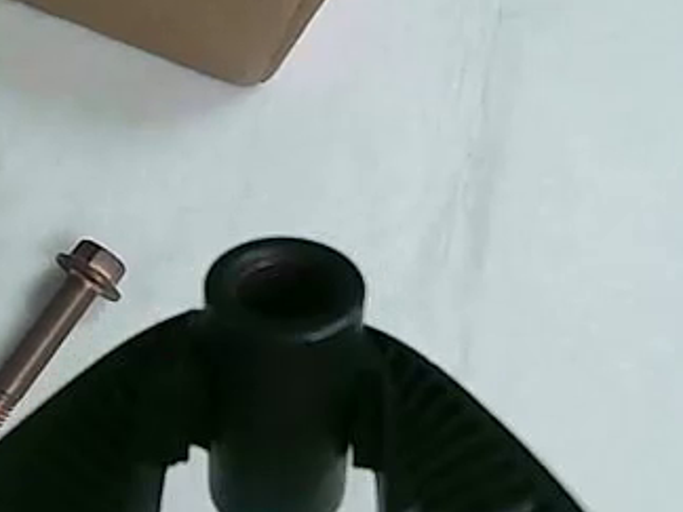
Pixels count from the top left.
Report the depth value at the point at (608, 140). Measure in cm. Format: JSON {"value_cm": 32.6}
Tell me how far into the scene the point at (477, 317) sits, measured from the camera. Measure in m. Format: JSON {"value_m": 0.293}
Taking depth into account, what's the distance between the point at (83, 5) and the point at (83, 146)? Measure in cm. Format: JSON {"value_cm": 4.1}
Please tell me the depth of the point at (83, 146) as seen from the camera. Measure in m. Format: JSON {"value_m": 0.274}
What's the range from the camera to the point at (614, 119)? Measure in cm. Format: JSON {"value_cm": 32.9}
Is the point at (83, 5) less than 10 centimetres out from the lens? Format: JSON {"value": false}
